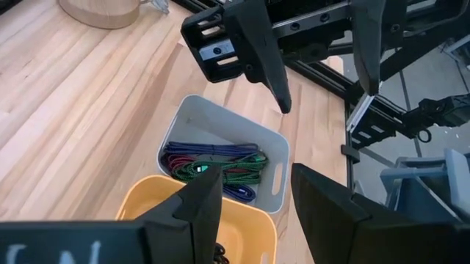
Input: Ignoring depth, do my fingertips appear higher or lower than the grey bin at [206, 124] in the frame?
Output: lower
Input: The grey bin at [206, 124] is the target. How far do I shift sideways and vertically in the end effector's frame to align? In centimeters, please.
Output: 6.5 to the left, then 7.2 down
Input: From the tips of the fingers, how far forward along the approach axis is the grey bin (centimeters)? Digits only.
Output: 30.5
